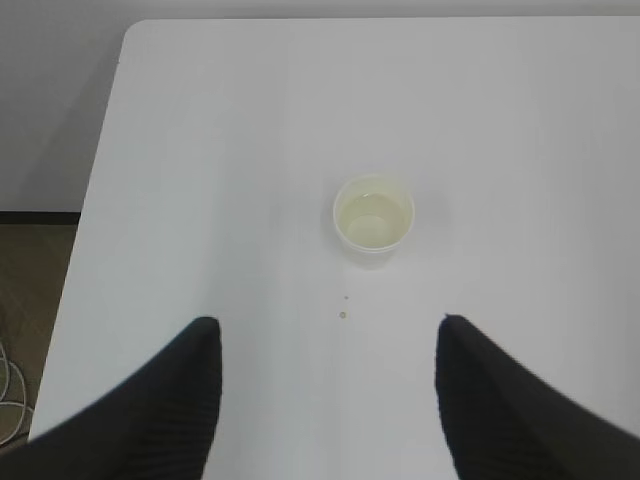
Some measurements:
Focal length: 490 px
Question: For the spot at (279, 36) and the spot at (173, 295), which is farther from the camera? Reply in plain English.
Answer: I'd go with the spot at (279, 36).

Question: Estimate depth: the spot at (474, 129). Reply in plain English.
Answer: 22.3in, roughly.

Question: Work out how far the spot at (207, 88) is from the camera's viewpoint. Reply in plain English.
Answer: The camera is 24.0in from the spot at (207, 88).

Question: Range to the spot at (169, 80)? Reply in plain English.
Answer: The depth is 24.4in.

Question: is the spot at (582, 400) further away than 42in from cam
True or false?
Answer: False

